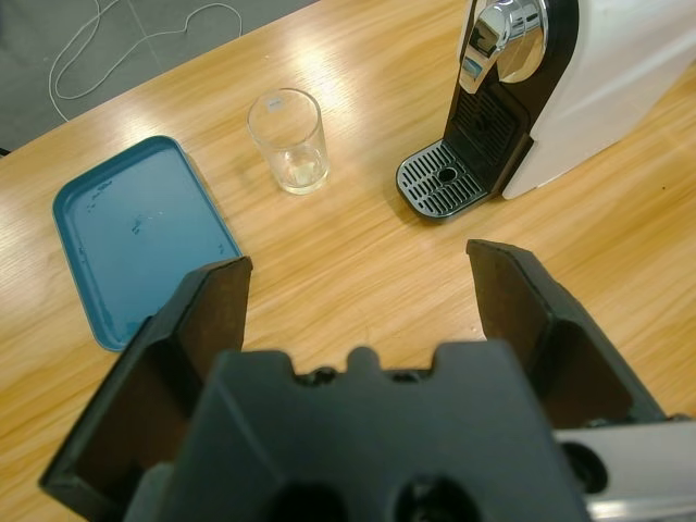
the metal drip grille at (433, 179) grip opening: 7 cm.
the metal drip grille at (433, 179) depth: 35 cm.
